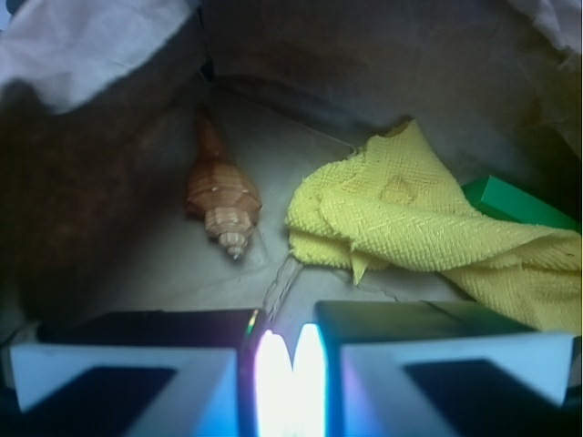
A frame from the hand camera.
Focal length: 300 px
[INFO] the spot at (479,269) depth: 13 centimetres.
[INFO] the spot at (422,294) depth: 15 centimetres.
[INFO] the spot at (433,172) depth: 15 centimetres.
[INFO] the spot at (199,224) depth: 15 centimetres.
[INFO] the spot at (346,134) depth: 16 centimetres.
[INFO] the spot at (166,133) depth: 16 centimetres.
